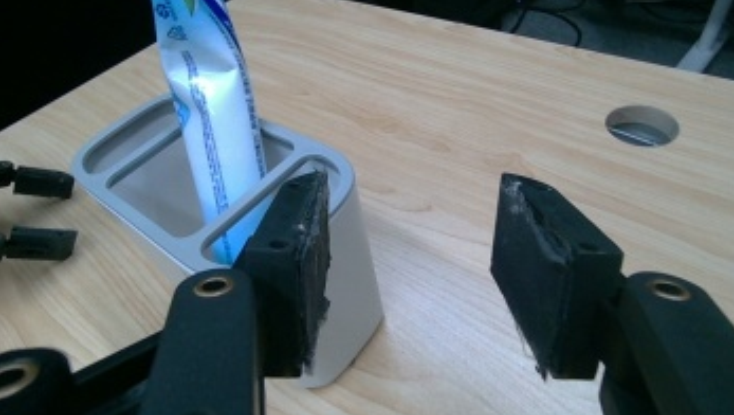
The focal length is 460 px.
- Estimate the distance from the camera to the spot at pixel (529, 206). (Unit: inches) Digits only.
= 3.5
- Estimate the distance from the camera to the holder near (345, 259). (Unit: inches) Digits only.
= 8.0
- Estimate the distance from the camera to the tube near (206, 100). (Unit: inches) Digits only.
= 8.2
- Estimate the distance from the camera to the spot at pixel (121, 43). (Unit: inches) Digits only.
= 31.6
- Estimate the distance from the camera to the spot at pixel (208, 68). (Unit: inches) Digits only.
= 8.1
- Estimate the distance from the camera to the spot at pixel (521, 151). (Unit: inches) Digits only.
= 13.4
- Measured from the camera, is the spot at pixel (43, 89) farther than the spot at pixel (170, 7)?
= Yep.
